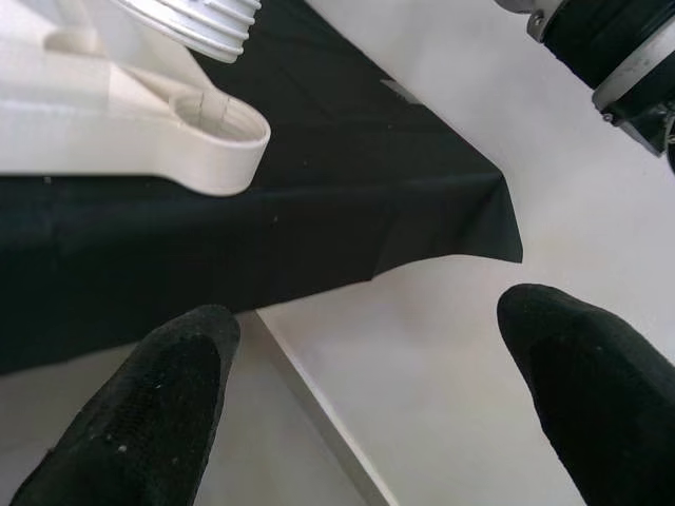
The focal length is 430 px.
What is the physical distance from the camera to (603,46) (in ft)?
0.59

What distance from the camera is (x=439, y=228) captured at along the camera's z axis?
0.45 meters

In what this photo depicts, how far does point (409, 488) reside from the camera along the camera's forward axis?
2.666ft

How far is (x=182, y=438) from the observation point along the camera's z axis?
2.67 inches

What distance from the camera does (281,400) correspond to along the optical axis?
92.9cm

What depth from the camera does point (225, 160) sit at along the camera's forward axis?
9.17 inches

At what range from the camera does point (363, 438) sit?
852mm

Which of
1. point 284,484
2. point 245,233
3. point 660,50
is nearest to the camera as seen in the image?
point 660,50

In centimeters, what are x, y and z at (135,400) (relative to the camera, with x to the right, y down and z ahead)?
(-3.1, 2.2, 6.4)

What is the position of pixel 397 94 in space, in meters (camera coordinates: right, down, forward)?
(0.072, -0.203, 0.532)

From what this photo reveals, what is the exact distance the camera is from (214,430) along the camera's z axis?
83 millimetres

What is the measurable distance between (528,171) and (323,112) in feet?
0.88

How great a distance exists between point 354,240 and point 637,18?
0.23 m

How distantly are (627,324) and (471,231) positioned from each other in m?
0.45

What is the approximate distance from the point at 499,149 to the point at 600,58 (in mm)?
354

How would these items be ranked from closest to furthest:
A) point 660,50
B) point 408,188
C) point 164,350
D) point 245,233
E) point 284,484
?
point 164,350, point 660,50, point 245,233, point 408,188, point 284,484

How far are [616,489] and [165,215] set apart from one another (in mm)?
218

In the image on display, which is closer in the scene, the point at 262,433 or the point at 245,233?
the point at 245,233

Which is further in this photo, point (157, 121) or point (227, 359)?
point (157, 121)

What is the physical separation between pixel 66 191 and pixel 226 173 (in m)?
0.08

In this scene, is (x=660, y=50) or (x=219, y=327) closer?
(x=219, y=327)

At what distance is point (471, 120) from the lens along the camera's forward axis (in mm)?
542

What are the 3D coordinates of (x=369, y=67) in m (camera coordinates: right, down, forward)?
(0.039, -0.249, 0.560)
